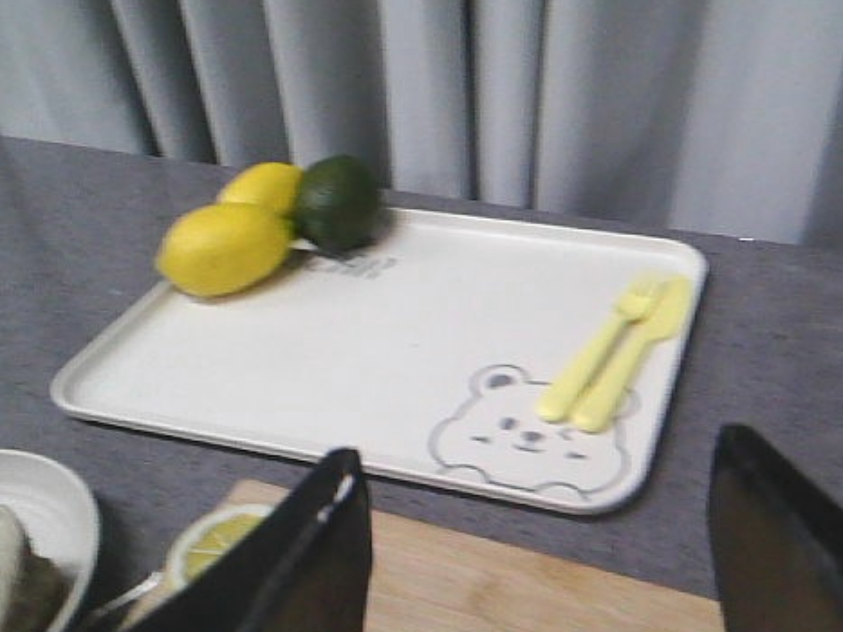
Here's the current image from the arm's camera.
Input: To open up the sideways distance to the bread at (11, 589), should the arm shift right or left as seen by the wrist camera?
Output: right
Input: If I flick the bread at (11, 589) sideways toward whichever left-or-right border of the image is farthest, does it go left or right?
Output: right
